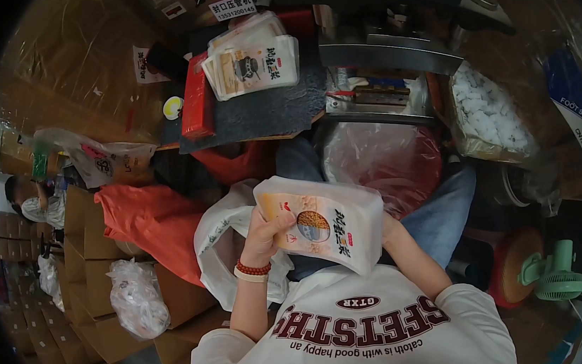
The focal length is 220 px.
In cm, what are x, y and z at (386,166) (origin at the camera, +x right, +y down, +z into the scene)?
(32.3, -5.4, 69.0)

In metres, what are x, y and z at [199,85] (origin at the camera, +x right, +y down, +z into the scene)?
(-0.213, -0.222, 0.437)

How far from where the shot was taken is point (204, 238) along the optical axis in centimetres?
46.9

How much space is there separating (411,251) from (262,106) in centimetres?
40.6

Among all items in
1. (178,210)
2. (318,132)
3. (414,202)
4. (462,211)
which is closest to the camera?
(462,211)

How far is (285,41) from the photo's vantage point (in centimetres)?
39.0

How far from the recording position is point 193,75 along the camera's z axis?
44.6 centimetres

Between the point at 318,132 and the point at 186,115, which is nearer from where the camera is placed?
the point at 186,115

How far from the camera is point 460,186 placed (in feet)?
1.51

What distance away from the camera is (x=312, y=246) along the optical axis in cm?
30.3

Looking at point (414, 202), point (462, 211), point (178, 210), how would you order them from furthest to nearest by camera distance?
point (178, 210), point (414, 202), point (462, 211)

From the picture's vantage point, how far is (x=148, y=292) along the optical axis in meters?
0.65

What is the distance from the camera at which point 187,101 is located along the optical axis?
43.9 centimetres

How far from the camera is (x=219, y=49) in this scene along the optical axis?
0.41 m

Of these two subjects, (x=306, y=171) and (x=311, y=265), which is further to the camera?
(x=306, y=171)

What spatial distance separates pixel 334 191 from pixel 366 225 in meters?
0.06

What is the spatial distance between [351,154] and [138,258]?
1.03 m

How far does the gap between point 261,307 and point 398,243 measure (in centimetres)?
27.3

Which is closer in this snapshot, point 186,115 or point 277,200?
point 277,200

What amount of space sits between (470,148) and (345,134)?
1.191ft

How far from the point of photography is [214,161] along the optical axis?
2.301 ft

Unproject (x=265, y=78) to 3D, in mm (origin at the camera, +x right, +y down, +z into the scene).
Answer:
(-57, -227, 438)

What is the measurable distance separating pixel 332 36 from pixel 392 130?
52.9 cm
